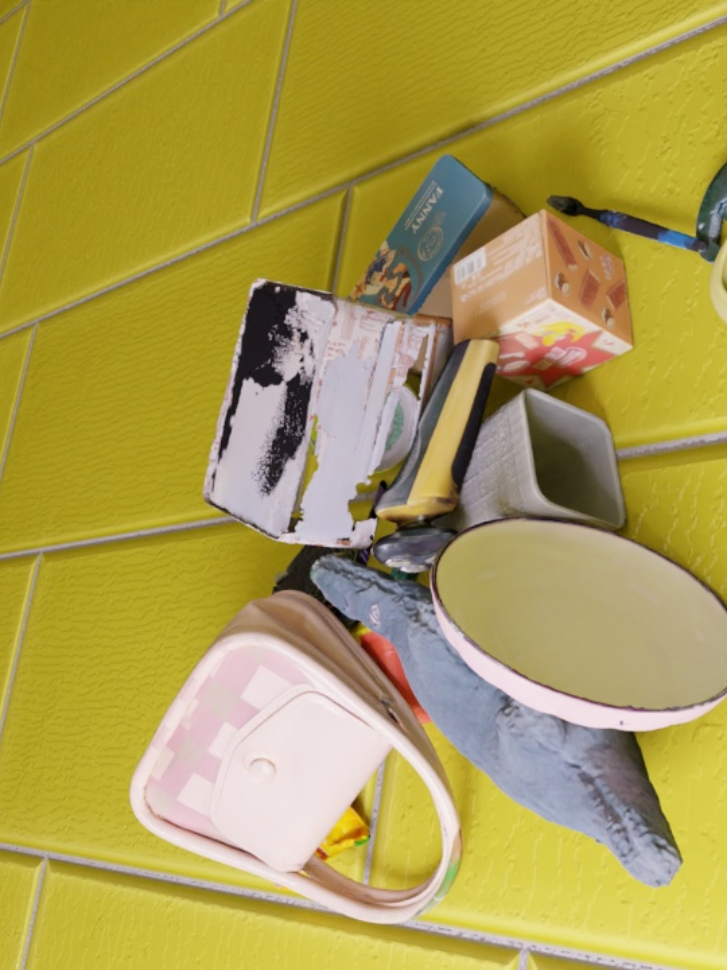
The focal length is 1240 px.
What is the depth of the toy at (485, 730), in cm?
77.8
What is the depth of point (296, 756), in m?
0.820
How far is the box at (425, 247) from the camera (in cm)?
103.0
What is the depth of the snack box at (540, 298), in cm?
89.7
